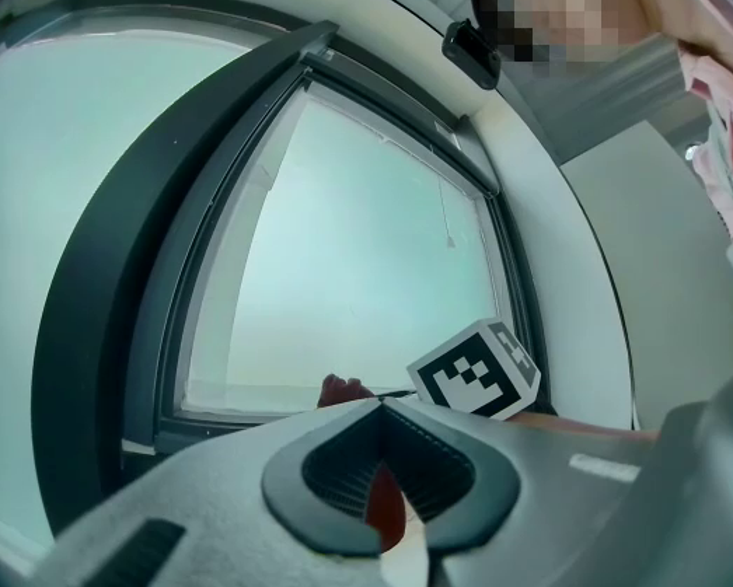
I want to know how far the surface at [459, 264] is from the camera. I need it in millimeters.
Looks like 582 mm.
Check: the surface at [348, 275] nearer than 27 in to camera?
yes
